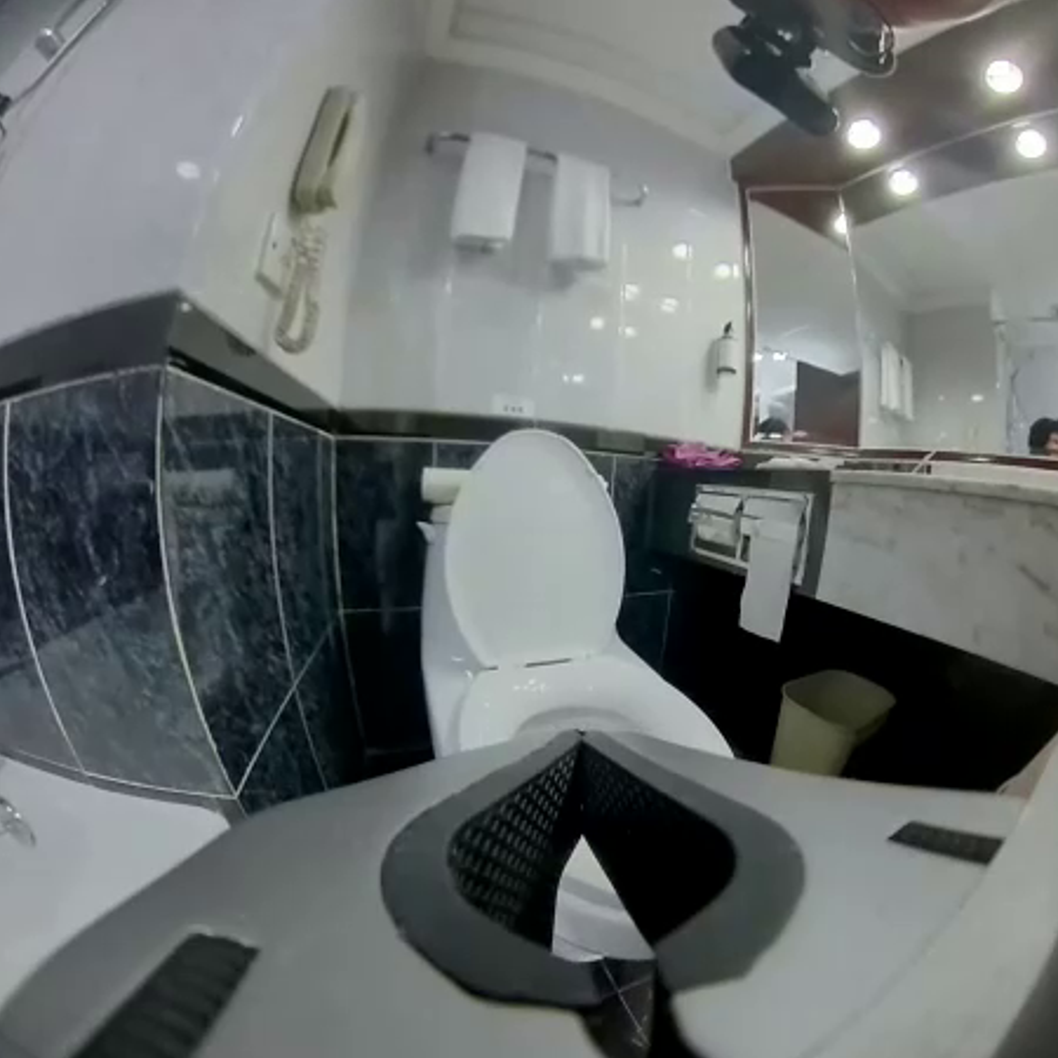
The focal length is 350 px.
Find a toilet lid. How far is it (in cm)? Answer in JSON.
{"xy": [532, 572], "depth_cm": 66.5}
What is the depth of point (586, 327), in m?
0.837
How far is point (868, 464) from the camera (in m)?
0.918
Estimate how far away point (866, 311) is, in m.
0.868
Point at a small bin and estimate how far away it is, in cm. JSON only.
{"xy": [835, 708], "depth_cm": 79.0}
